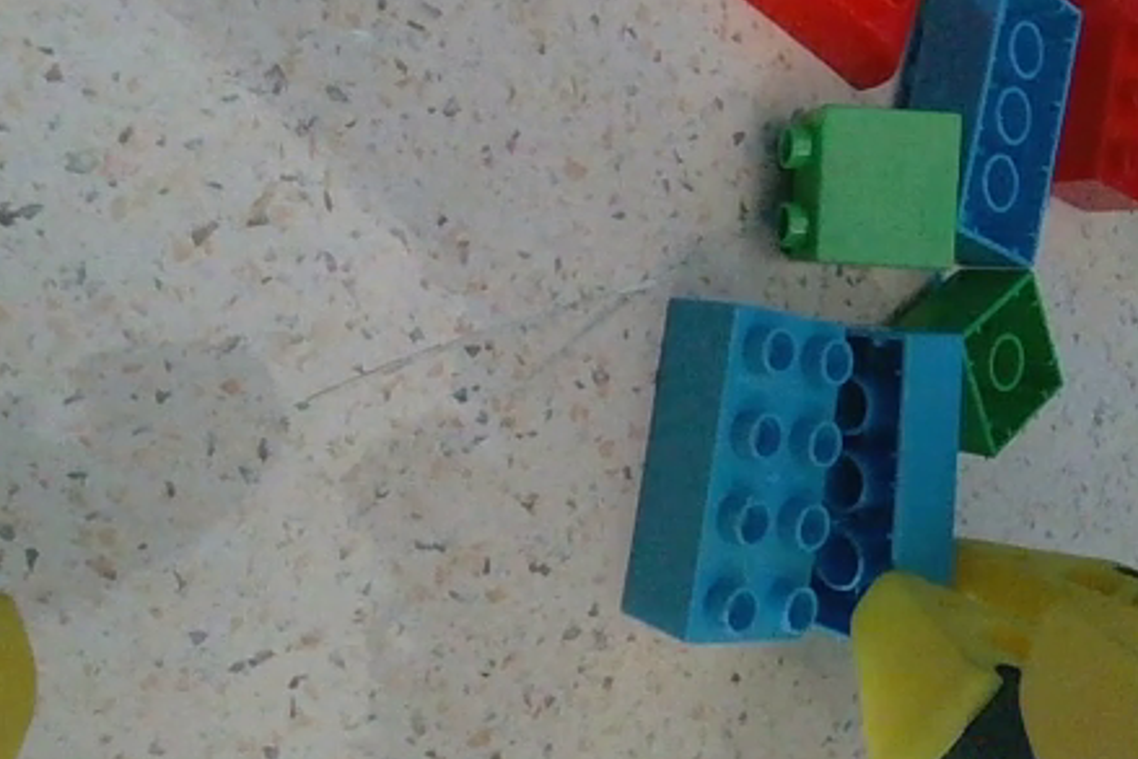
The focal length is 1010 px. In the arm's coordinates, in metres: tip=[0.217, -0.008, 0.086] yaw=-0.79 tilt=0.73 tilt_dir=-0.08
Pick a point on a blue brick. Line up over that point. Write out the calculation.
Blue brick: pixel (991, 53)
Where the gripper would land: (247, 487)
Gap right in the image ≈ 0.156 m
Gap up in the image ≈ 0.081 m
Image right, in the arm's axes = (cos(yaw), sin(yaw)) = (cos(-0.79), sin(-0.79)) = (0.704, -0.710)
Image up, in the arm's axes = (-sin(yaw), cos(yaw)) = (0.710, 0.704)
Move = gap right × image right + gap up × image up = 0.156 × (0.704, -0.710) + 0.081 × (0.710, 0.704) = (0.167, -0.054) m
Target = tip + move = (0.217, -0.008) + (0.167, -0.054) = (0.384, -0.062) m
Length of the move = √(0.167² + (-0.054)²) = 0.176 m
Lined up to begin with (within 0.02 m)? 0.176 ≥ 0.02, so no
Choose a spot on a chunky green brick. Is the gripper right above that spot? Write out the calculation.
Chunky green brick: pixel (869, 169)
Where the gripper would land: (247, 487)
Gap right in the image ≈ 0.116 m
Gap up in the image ≈ 0.054 m
Image right, in the arm's axes = (cos(yaw), sin(yaw)) = (cos(-0.79), sin(-0.79)) = (0.704, -0.710)
Image up, in the arm's axes = (-sin(yaw), cos(yaw)) = (0.710, 0.704)
Move = gap right × image right + gap up × image up = 0.116 × (0.704, -0.710) + 0.054 × (0.710, 0.704) = (0.120, -0.044) m
Target = tip + move = (0.217, -0.008) + (0.120, -0.044) = (0.337, -0.052) m
Length of the move = √(0.120² + (-0.044)²) = 0.128 m
Lined up (within 0.02 m)? 0.128 ≥ 0.02, so no
